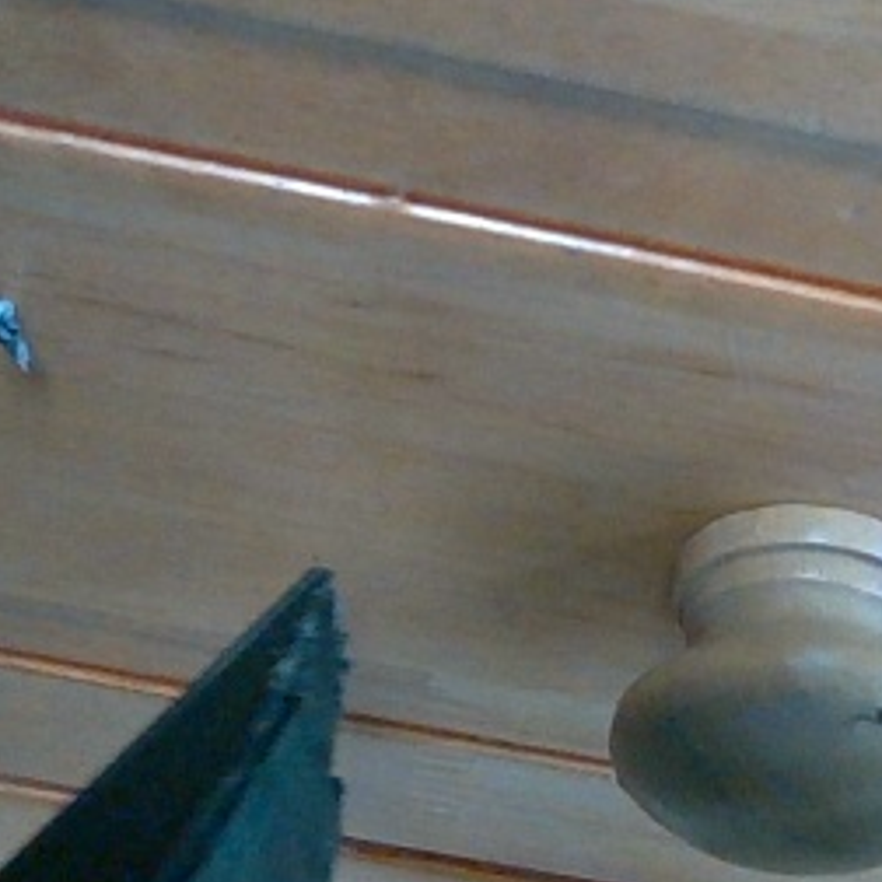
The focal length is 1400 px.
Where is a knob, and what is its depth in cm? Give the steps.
Location: (803, 708)
Edge pixels: (801, 505), (801, 873)
Span in pixels = 873 − 505 = 368 px
True span ≈ 2.5 cm
Distance = focal length × true span / span in pixels = 1400 × 2.5 / 368 = 9.5 cm
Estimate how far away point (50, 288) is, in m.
0.089
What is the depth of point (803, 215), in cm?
7.8
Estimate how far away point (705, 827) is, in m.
0.094
